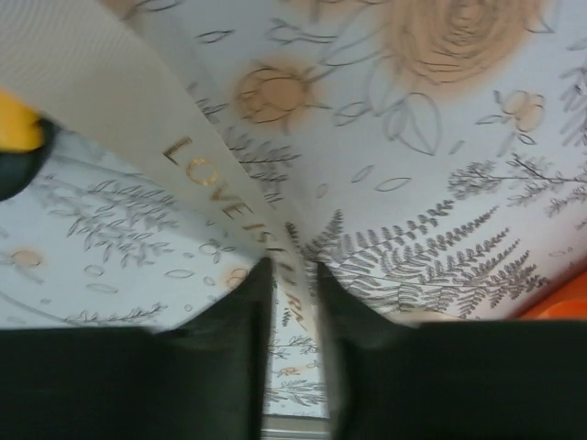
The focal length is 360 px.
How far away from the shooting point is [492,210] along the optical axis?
14.9cm

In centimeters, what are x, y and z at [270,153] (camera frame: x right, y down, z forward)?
(-0.6, -2.2, 11.5)

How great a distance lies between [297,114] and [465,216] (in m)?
0.09

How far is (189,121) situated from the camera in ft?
0.32

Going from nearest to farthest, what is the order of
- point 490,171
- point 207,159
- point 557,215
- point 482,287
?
1. point 207,159
2. point 490,171
3. point 557,215
4. point 482,287

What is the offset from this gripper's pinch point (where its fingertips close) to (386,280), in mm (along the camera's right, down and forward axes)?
(45, 10, 22)

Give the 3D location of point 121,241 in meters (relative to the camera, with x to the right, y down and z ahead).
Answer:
(-0.062, 0.008, 0.131)

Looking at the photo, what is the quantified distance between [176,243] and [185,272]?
0.67 inches

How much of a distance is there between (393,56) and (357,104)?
0.02 meters

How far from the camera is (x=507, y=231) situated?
0.524 feet

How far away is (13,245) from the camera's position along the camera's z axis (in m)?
0.12

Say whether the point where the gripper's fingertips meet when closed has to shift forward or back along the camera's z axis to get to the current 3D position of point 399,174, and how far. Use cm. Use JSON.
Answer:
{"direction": "back", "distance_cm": 2.1}

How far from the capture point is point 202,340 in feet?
0.22

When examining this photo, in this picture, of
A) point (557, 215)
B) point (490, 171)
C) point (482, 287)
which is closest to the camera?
point (490, 171)

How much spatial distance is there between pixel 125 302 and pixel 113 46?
0.11 metres

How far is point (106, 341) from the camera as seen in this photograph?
35 millimetres

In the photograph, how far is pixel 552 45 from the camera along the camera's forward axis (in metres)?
0.10

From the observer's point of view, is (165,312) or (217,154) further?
(165,312)

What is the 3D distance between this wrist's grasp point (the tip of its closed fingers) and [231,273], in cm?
2.6

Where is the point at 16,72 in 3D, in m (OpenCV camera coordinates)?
(-0.056, -0.030, 0.073)

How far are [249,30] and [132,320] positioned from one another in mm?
133

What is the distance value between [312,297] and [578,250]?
136mm

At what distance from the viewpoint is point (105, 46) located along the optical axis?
3.04 inches

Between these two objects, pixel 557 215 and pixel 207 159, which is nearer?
pixel 207 159

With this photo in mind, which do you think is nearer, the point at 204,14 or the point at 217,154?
the point at 204,14

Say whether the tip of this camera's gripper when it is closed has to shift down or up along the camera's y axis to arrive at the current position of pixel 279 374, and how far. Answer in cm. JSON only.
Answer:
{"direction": "down", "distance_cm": 7.6}

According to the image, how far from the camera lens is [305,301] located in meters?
0.17
